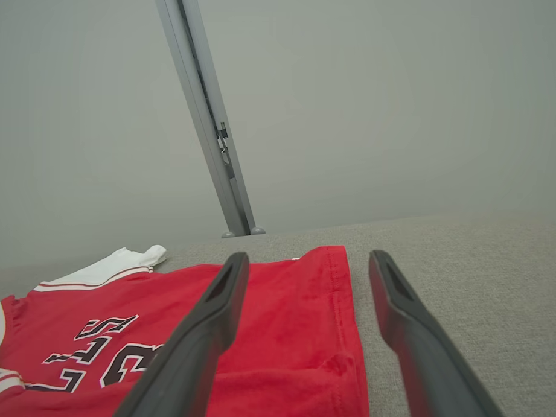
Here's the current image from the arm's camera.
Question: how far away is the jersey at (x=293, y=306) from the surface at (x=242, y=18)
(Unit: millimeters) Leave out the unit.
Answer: 552

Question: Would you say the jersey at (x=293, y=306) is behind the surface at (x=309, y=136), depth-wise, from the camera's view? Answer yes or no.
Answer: no

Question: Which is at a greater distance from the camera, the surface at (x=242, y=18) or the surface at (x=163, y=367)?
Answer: surface at (x=242, y=18)

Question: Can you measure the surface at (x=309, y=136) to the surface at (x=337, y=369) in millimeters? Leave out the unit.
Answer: 525

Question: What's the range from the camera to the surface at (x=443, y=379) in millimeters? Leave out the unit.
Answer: 55

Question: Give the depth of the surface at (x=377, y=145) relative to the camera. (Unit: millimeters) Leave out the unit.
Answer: 621

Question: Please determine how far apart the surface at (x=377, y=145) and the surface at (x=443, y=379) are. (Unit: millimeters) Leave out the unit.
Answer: 616

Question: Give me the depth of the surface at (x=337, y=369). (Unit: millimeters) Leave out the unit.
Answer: 185

